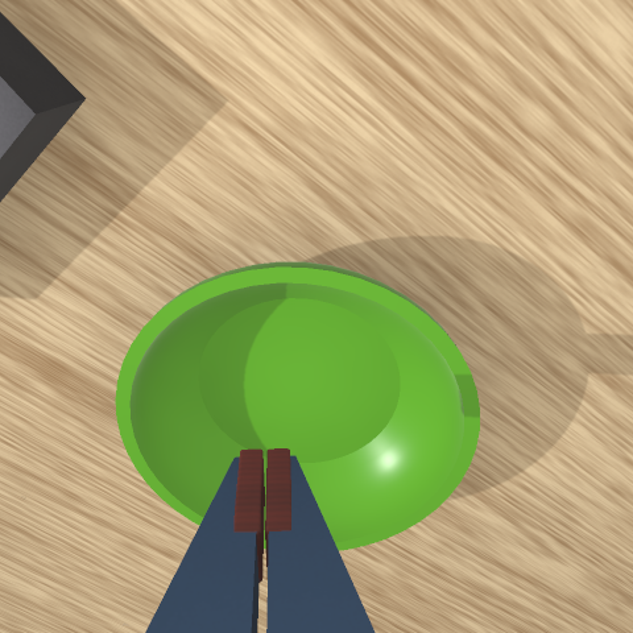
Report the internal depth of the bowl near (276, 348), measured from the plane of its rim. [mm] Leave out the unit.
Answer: 22
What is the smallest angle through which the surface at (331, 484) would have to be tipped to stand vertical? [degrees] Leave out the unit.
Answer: 48
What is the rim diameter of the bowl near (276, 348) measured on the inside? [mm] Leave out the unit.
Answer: 98
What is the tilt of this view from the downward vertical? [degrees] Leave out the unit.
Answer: 29
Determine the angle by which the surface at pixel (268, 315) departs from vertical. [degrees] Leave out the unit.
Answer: 90
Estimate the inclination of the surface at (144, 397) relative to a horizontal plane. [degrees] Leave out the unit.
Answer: 66
